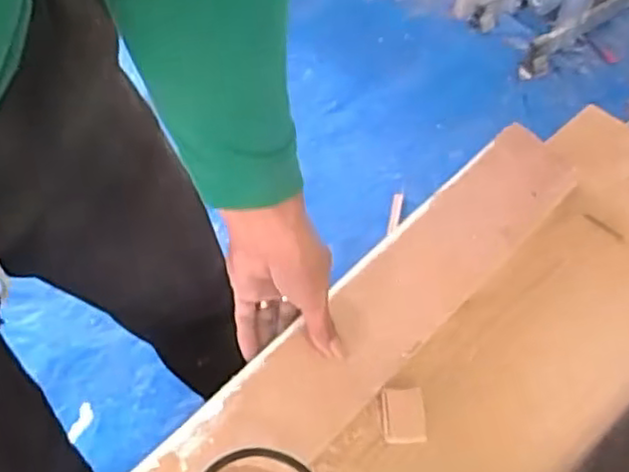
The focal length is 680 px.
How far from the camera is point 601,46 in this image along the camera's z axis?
72.31 inches

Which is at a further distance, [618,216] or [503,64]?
[503,64]

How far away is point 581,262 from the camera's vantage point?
710 mm

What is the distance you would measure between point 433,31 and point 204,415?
1.616 meters

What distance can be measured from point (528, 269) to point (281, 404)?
0.973ft

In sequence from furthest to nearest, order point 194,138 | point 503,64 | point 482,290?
point 503,64, point 482,290, point 194,138

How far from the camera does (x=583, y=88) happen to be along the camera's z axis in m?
1.793

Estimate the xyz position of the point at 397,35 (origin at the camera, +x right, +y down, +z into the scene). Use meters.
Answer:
(0.235, -0.551, 1.963)

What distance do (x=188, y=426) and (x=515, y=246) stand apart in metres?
0.377

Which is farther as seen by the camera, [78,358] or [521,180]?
[78,358]

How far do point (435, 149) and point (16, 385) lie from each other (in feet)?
3.864

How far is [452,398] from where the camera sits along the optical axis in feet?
2.010

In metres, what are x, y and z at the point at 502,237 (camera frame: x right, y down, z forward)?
(0.199, 0.003, 0.714)

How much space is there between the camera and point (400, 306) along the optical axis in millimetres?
659

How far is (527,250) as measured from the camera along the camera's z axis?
0.707 metres

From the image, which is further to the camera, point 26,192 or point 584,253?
point 584,253

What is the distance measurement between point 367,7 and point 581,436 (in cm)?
164.8

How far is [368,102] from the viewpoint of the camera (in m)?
1.876

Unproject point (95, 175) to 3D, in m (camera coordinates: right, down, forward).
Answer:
(-0.188, -0.050, 0.608)

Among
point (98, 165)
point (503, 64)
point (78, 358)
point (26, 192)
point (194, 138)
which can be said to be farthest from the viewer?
point (503, 64)

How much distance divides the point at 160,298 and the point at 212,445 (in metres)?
0.248

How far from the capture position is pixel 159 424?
123.7cm

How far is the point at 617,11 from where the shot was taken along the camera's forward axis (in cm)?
192.1
